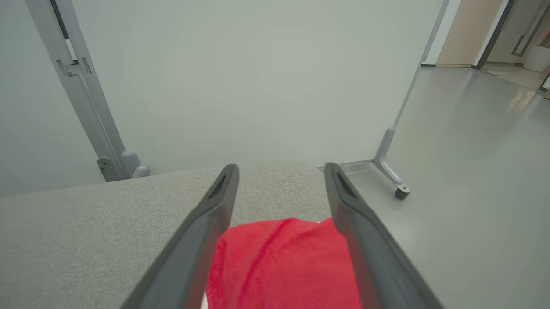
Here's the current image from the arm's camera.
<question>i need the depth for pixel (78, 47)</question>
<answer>39.7 centimetres</answer>
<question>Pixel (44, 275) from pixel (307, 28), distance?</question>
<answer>58.7 centimetres</answer>
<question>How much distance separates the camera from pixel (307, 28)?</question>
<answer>47.8 centimetres</answer>
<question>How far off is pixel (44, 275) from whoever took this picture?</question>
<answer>21.4 centimetres</answer>
